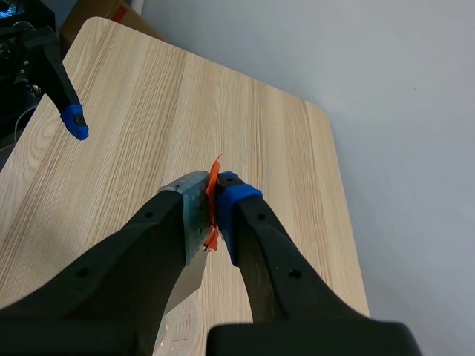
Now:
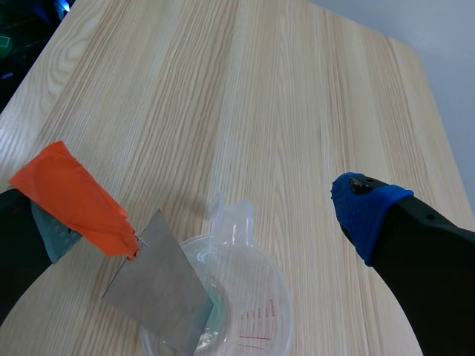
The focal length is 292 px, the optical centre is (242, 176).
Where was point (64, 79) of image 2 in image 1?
[41, 155]
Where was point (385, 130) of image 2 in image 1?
[293, 181]
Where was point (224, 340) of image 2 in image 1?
[161, 344]
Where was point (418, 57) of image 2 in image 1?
[326, 116]
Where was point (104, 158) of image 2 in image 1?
[73, 216]
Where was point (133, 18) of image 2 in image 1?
[96, 98]
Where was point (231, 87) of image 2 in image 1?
[173, 153]
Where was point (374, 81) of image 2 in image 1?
[288, 139]
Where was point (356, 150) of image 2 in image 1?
[269, 198]
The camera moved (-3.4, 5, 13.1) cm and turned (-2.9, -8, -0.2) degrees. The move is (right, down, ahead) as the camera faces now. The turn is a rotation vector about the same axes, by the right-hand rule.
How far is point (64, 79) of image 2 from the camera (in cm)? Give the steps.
Same point in image 1: (41, 155)
Lens distortion: small
Corrected for the turn = (41, 155) rotated by (2.9, 8, 0.2) degrees = (95, 142)
Shift in y = 142 − 79 = 63 px
Pixels from centre = 142 − 176 = -34 px
Depth = (focal length × move down − pixels from centre × move ahead) / shift = (292 × 5 − (-34) × 13.1) / 63 = (1460 − (-445.4)) / 63 = 1905.4 / 63 = 30.2 cm
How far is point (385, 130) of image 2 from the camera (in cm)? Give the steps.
Same point in image 1: (293, 181)
Lens distortion: small
Corrected for the turn = (293, 181) rotated by (2.9, 8, 0.2) degrees = (336, 166)
Shift in x = 336 − 385 = -49 px
Pixels from centre = 336 − 242 = 94 px
Depth = (focal length × move right − pixels from centre × move ahead) / shift = (292 × (-3.4) − 94 × 13.1) / (-49) = (-992.8 − 1231.4) / (-49) = -2224.2 / (-49) = 45.4 cm
